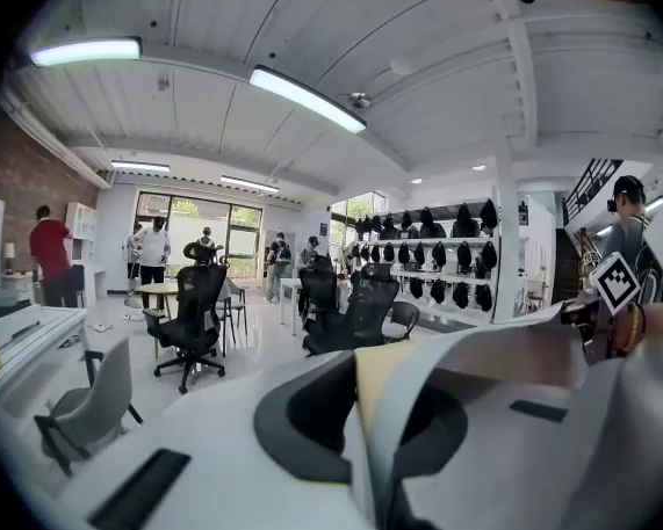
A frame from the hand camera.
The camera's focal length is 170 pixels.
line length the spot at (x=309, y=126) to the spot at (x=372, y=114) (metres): 0.84
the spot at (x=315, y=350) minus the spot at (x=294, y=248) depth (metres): -3.49
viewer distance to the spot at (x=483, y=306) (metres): 1.27
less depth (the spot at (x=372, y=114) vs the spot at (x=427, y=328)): spot at (x=372, y=114)
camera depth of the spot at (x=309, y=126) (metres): 1.98
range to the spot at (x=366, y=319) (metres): 1.46
